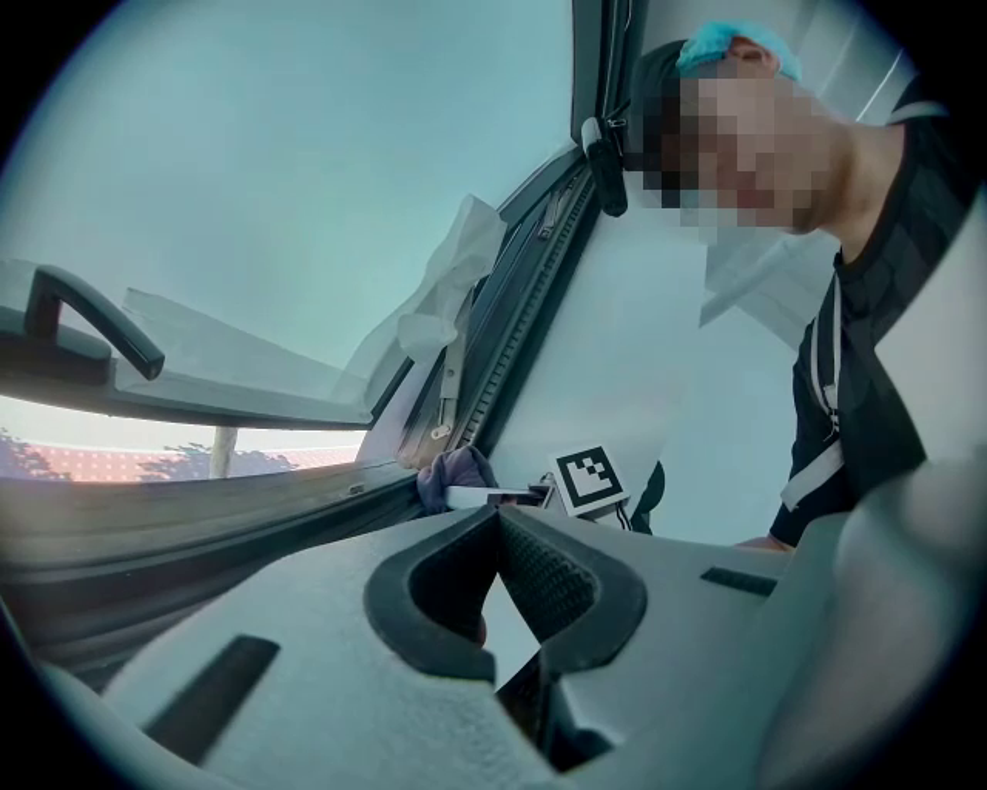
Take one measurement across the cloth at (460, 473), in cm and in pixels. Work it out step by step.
True size ≈ 9.4 cm
Edges: (419, 493), (488, 461)
Apparent size = sqrt((488 - 419)^2 + (493 - 461)^2) = 76 px
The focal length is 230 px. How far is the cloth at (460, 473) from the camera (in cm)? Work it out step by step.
Depth = focal length * true size / apparent size = 230 * 9.4 / 76 = 28.4 cm
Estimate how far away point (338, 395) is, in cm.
31.6
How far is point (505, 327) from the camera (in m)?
0.352
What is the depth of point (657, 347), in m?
0.361
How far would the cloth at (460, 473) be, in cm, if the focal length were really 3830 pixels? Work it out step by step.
Depth = focal length * true size / apparent size = 3830 * 9.4 / 76 = 473.7 cm
